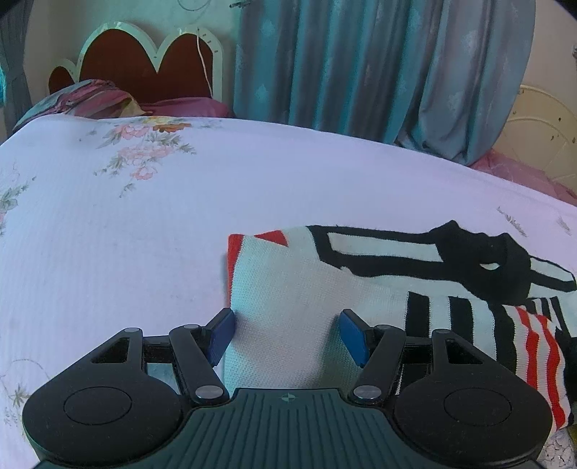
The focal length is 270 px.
Point to a bed, then give the depth in inches.
(126,224), 8.1 inches
